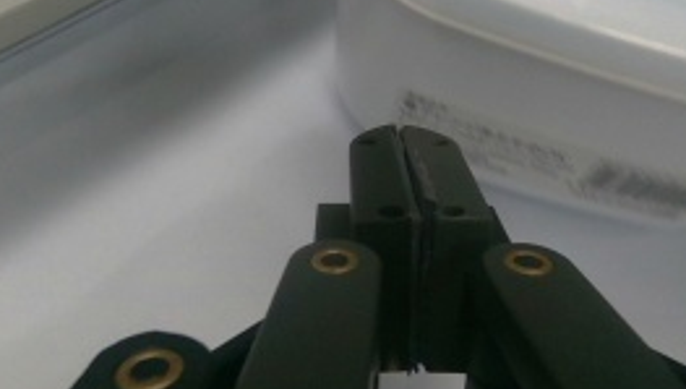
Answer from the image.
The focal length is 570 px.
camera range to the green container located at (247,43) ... not in view
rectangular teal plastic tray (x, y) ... not found
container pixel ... (616,19)
